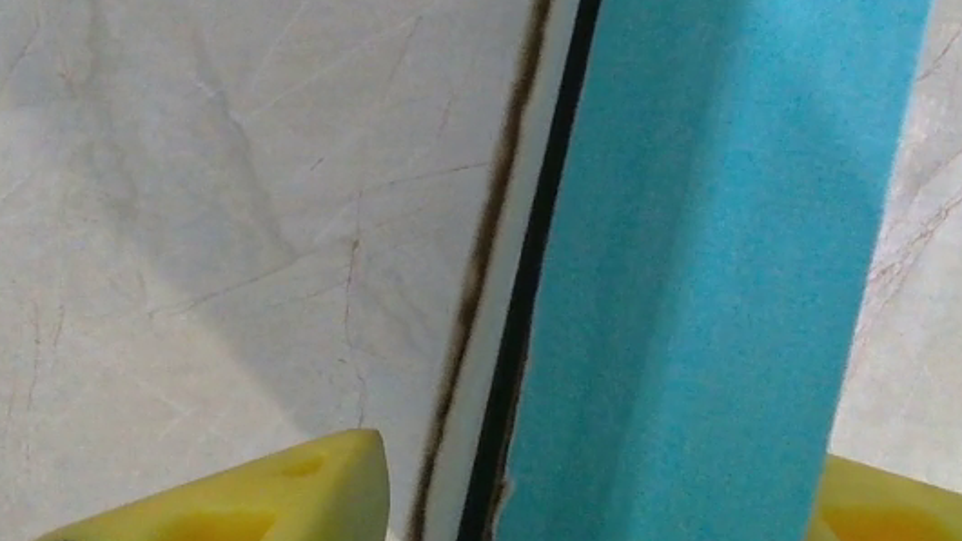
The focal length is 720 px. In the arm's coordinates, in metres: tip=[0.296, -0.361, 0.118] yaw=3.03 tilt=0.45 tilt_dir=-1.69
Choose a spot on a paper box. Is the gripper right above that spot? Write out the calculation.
Paper box: pixel (750, 124)
Going straight down, the gripper lands at: (545, 470)
Error right in the picture: about 0.016 m
Error up in the picture: about 0.041 m
Picture right, in the arm's axes = (cos(yaw), sin(yaw)) = (cos(3.03), sin(3.03)) = (-0.994, 0.111)
Picture up, in the arm's axes = (-sin(yaw), cos(yaw)) = (-0.111, -0.994)
Move = error right * picture right + error up * picture up = 0.016 * (-0.994, 0.111) + 0.041 * (-0.111, -0.994) = (-0.020, -0.039) m
Goal = tip + move = (0.296, -0.361) + (-0.020, -0.039) = (0.276, -0.400) m
Length of the move = sqrt((-0.020)^2 + (-0.039)^2) = 0.044 m
Lined up (within 0.02 m)? 0.044 >= 0.02, so no
